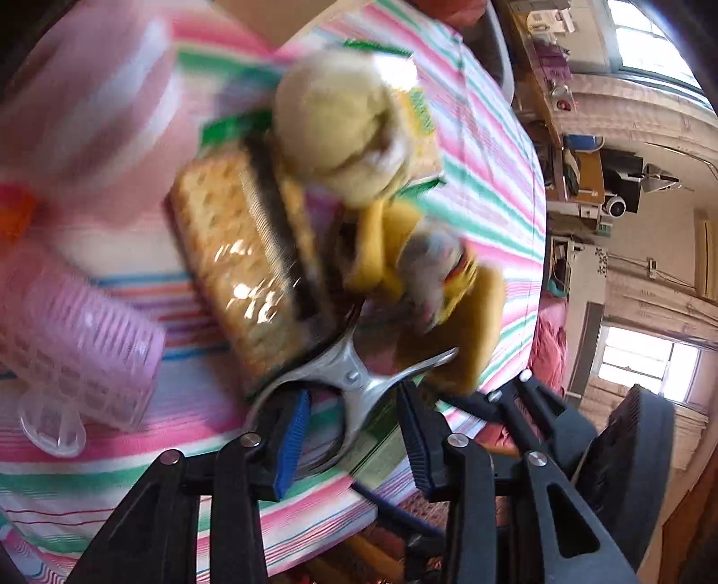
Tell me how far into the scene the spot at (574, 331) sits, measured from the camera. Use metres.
That's 2.131 m.
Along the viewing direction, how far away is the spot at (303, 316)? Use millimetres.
98 mm or so.
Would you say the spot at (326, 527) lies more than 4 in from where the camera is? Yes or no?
yes
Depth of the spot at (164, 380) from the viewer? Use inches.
Maybe 3.1 in.
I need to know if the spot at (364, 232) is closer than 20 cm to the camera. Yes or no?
yes
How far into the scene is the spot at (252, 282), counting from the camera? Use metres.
It's 0.083 m away.
